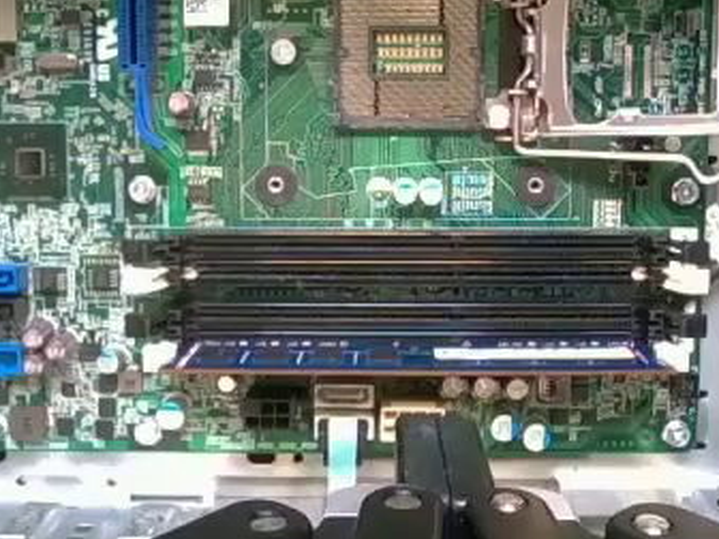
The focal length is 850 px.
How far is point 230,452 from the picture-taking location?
10.25 inches

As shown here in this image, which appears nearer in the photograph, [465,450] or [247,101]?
[465,450]

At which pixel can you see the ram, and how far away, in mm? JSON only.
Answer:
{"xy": [418, 353], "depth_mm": 234}

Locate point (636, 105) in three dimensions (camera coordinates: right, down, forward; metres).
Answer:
(0.079, -0.047, 0.238)

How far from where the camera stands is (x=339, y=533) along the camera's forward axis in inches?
4.68

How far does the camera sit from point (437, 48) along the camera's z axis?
9.31 inches

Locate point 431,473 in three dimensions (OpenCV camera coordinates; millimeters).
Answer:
(12, 33, 141)

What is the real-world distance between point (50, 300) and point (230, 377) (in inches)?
2.37

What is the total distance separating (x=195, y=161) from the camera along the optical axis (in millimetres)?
245

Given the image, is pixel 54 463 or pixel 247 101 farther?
pixel 54 463

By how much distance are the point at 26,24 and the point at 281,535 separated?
0.187 metres

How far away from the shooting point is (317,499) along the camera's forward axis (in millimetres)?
274

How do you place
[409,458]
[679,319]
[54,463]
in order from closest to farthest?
[409,458] → [679,319] → [54,463]

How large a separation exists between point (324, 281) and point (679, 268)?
99 mm

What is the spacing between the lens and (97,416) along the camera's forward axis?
25.9 cm

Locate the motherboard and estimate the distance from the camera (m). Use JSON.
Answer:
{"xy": [292, 73], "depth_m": 0.240}

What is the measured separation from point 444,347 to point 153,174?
98 millimetres

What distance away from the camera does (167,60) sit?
0.241 m

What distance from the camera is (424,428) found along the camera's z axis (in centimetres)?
16.3
